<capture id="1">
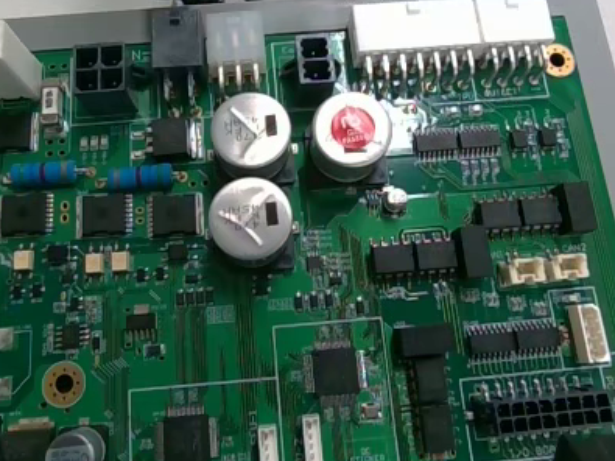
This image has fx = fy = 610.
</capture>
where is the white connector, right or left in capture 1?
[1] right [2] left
1
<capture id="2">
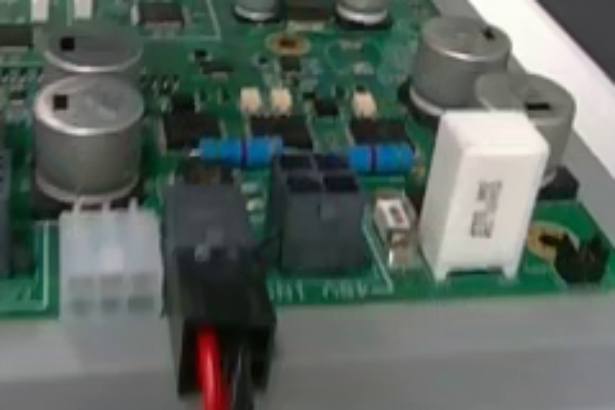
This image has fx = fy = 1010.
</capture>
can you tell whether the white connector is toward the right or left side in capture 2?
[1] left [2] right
1
